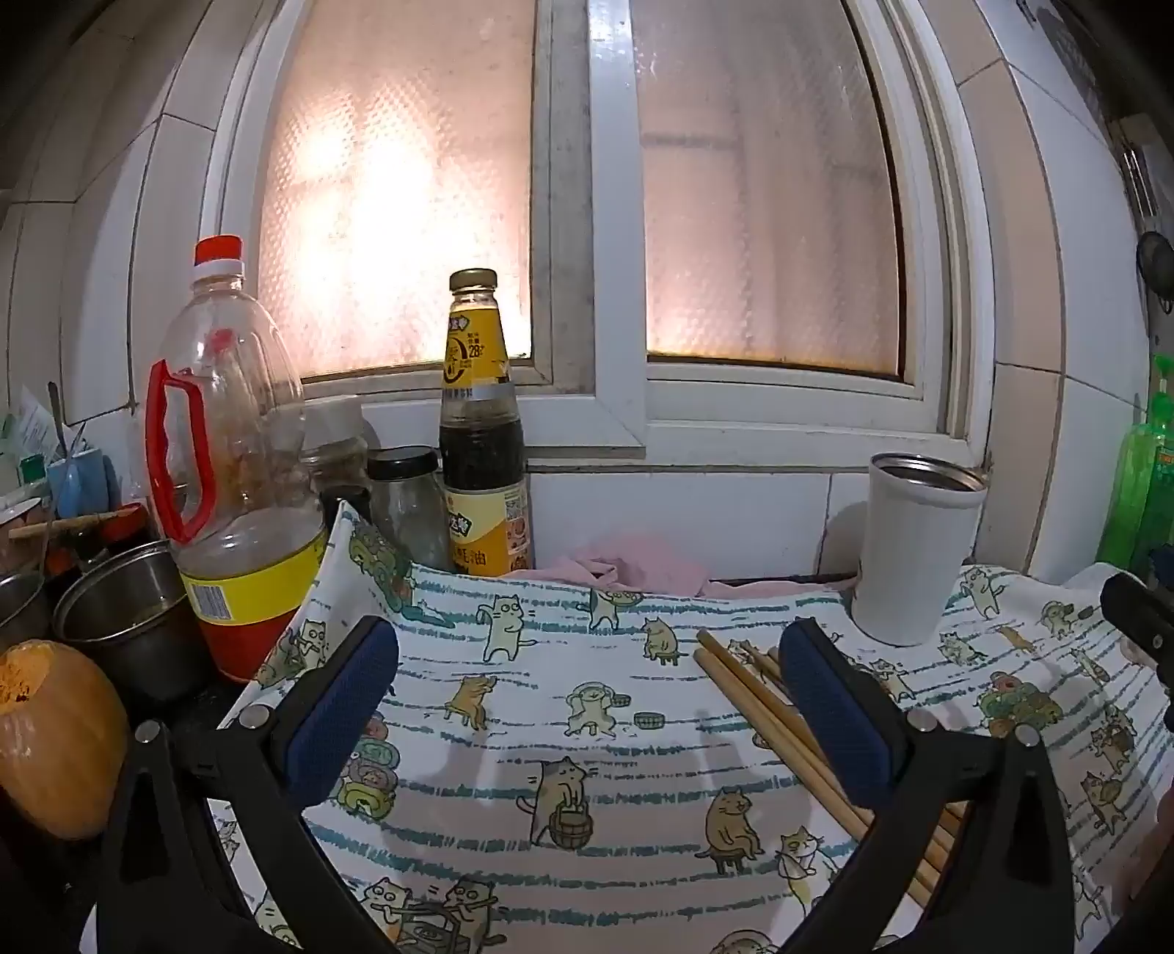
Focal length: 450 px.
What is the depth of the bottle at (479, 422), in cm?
30.6
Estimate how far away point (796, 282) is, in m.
0.381
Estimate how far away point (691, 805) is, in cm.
16.0
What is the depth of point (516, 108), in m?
0.287
